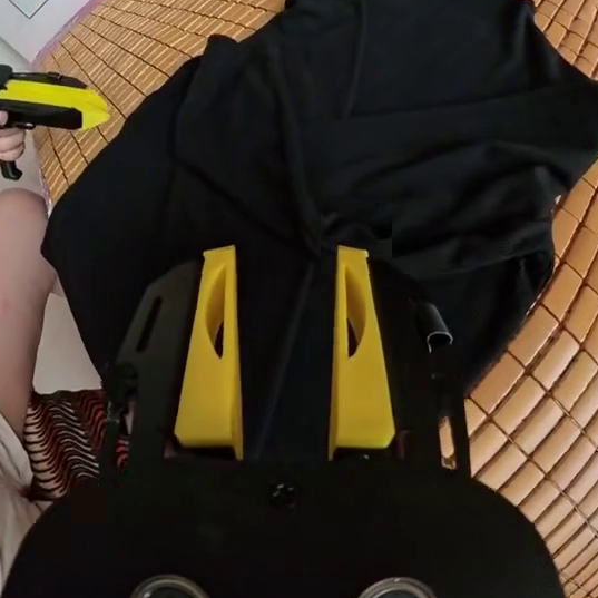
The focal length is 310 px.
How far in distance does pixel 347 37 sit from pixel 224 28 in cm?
16.6

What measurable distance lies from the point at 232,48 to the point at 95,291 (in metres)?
0.293

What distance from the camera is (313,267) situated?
0.722 ft

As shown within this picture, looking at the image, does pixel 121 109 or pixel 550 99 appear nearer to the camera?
pixel 550 99

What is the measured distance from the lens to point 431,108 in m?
0.210

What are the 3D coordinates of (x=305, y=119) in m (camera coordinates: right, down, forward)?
(0.007, -0.148, 0.231)

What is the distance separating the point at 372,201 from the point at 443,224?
5.4 cm

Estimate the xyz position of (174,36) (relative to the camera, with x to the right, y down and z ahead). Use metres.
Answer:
(-0.171, -0.350, 0.301)

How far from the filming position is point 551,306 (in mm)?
186

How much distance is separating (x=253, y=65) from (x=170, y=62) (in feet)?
0.438

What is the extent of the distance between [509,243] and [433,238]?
54 mm

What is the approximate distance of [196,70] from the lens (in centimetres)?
26.6

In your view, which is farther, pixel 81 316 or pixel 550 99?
pixel 81 316

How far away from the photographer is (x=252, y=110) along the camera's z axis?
0.244 metres

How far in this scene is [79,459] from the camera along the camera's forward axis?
308 millimetres

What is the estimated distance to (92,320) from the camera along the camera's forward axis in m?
0.269

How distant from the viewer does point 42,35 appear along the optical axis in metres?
0.492

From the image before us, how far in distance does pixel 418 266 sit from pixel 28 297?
44.8 centimetres

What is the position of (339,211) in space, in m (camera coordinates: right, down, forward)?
(0.029, -0.063, 0.217)

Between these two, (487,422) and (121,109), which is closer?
(487,422)

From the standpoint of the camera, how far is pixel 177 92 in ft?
0.884
